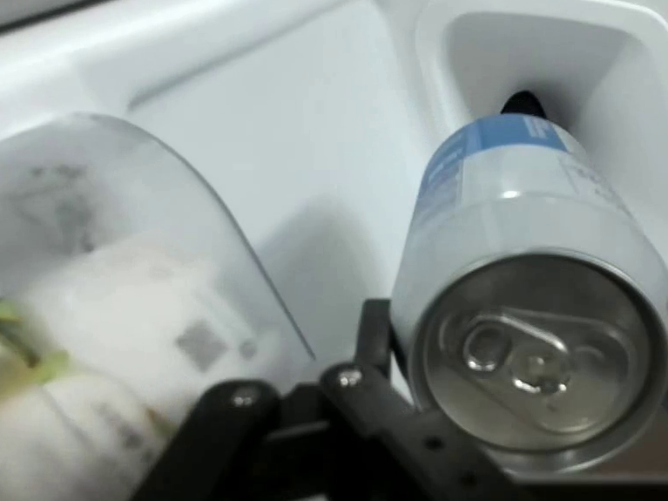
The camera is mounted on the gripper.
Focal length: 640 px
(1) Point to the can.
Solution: (x=524, y=209)
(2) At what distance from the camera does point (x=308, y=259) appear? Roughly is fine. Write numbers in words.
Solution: Twelve inches.
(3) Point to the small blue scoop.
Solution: Not found.
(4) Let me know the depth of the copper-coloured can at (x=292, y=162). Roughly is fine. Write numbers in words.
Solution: Not in the image.
